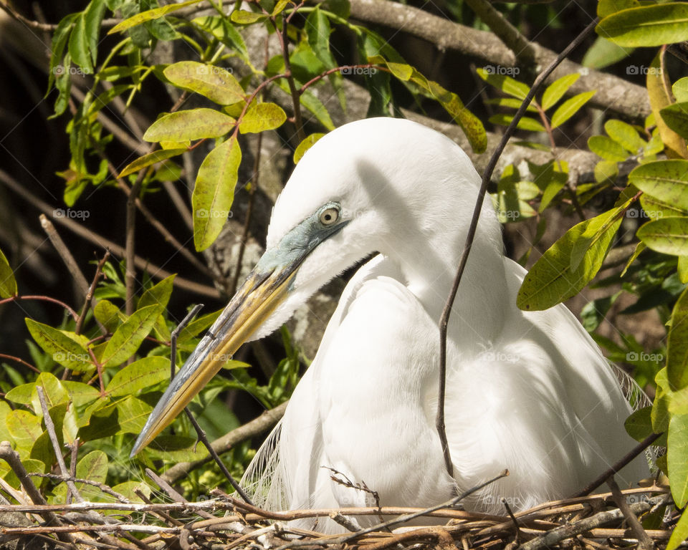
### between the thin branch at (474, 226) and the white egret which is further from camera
The white egret

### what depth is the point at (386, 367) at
Roughly 52.7 cm

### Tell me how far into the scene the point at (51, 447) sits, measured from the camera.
Roughly 55.7 cm

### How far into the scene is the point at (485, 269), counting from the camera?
Roughly 55.5 cm

